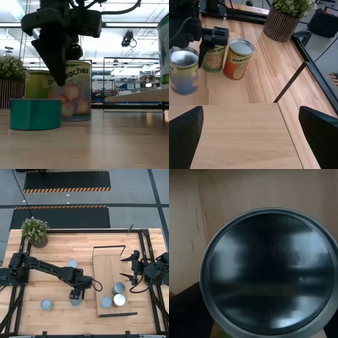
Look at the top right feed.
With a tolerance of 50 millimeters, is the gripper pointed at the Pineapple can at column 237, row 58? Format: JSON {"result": true}
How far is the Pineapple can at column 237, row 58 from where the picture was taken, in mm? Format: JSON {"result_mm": 401}
